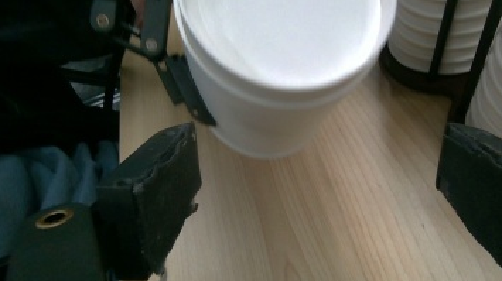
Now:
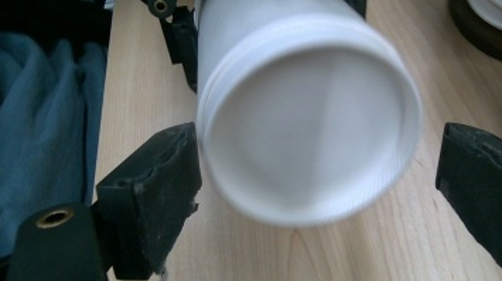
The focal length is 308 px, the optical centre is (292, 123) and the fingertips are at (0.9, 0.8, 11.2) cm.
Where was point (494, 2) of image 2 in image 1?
[408, 54]
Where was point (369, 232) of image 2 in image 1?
[347, 252]
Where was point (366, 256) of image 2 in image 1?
[348, 273]
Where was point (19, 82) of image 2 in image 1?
[53, 185]
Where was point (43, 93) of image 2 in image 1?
[71, 191]
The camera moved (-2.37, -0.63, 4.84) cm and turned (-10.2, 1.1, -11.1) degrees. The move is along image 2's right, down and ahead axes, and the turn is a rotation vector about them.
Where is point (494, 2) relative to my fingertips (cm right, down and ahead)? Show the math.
Match in image 1: (408, 54)
Lens distortion: small
Without the rotation = (408, 54) rotated by (10.2, -1.1, 11.1) degrees = (424, 19)
Shift in x = 424 - 494 = -70 px
Pixels from centre = 424 - 292 = 132 px
Depth = (focal length * move right - pixels from centre * move ahead) / shift = (308 * (-2.37) - 132 * 4.84) / (-70) = (-729.96 - 638.88) / (-70) = -1368.84 / (-70) = 19.6 cm
Right of the camera: about 13.0 cm
Down from the camera: about -7.8 cm
Offset = (right, down, depth) - fingertips = (13.0, -7.8, 19.6) - (0.9, 0.8, 11.2) = (12.1, -8.6, 8.4) cm
Between the fingers? no
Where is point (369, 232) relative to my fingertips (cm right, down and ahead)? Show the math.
Match in image 1: (347, 252)
Lens distortion: small
Without the rotation = (347, 252) rotated by (10.2, -1.1, 11.1) degrees = (319, 198)
Shift in x = 319 - 369 = -50 px
Pixels from centre = 319 - 292 = 27 px
Depth = (focal length * move right - pixels from centre * move ahead) / shift = (308 * (-2.37) - 27 * 4.84) / (-50) = (-729.96 - 130.68) / (-50) = -860.64 / (-50) = 17.2 cm
Right of the camera = (x - centre x) * depth / focal length = (369 - 292) * 17.2 / 308 = 4.3 cm
Down from the camera = (y - centre y) * depth / focal length = (232 - 123) * 17.2 / 308 = 6.1 cm
Offset = (right, down, depth) - fingertips = (4.3, 6.1, 17.2) - (0.9, 0.8, 11.2) = (3.4, 5.3, 6.0) cm
Between the fingers? no
